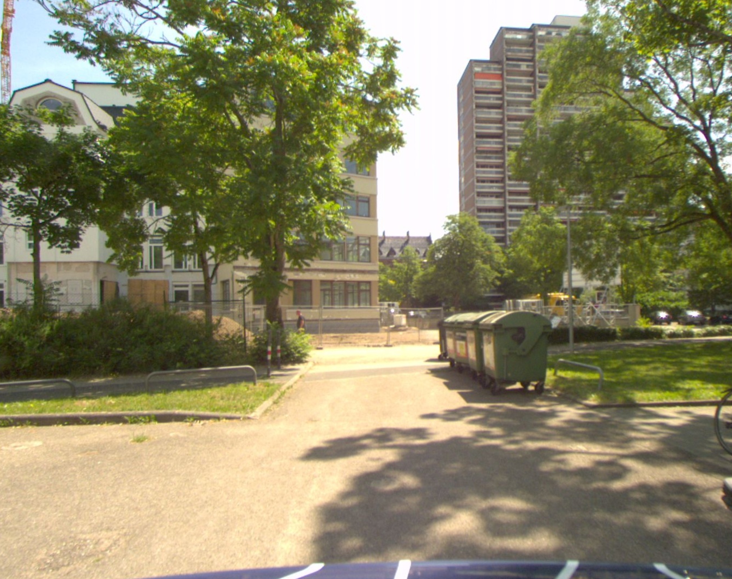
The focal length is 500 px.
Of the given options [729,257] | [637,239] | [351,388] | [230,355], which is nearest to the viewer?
[351,388]

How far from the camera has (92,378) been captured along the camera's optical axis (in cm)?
1273

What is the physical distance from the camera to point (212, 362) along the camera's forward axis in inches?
554

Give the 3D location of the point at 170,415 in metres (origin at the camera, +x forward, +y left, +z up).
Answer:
(7.41, 2.79, -1.84)

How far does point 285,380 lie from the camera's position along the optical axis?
12.0 metres

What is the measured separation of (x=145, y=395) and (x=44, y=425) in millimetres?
2200

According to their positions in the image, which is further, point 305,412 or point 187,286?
point 187,286

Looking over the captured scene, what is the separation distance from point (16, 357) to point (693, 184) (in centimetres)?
1905

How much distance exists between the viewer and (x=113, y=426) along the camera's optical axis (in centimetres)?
683

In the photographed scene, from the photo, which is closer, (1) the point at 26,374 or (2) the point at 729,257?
(1) the point at 26,374

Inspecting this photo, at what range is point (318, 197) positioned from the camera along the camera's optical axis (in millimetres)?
14219

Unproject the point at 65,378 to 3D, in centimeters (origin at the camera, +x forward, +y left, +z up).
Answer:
(1255, 714, -219)

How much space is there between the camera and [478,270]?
5281 centimetres

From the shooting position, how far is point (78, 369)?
12230mm

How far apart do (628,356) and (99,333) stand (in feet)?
47.5

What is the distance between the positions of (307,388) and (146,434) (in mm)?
4373

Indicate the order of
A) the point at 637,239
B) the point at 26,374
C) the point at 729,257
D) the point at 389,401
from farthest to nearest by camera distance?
the point at 729,257
the point at 637,239
the point at 26,374
the point at 389,401

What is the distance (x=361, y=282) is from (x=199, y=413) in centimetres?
3867

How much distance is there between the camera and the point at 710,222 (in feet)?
59.4

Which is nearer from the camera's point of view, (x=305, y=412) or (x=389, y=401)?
(x=305, y=412)

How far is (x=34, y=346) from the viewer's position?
467 inches

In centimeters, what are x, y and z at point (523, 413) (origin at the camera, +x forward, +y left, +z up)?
(747, -249, -193)

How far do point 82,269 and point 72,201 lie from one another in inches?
1274
